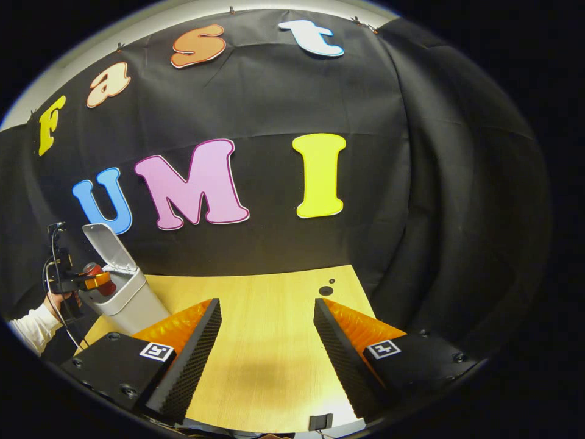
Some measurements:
Estimate the distance between the camera and the wooden table @ x=262, y=329. Report lengths in cm. No need to be exact. 51 cm.
From the camera's point of view, is pixel x=393, y=114 or the bin @ x=131, y=302 farther away? Pixel x=393, y=114.
depth check: pixel x=361, y=167 beyond pixel x=381, y=312? No.
Measured from the camera, is pixel x=308, y=356 farther than pixel x=327, y=150? No.
In three-dimensional space, how far apart are the bin @ x=131, y=302 and pixel x=303, y=137? Report lengths in cm. No need to be exact. 74 cm.
how far the wooden table @ x=262, y=329 from pixel x=393, y=114
Report lengths in cm. No need to be exact. 88 cm.
